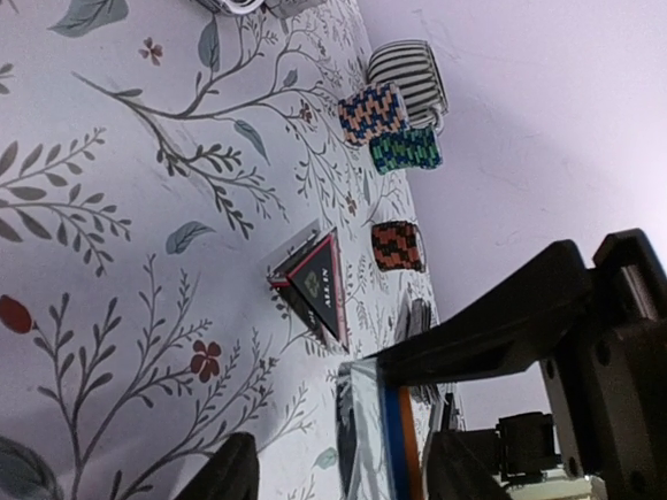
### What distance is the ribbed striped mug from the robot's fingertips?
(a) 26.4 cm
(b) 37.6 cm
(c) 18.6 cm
b

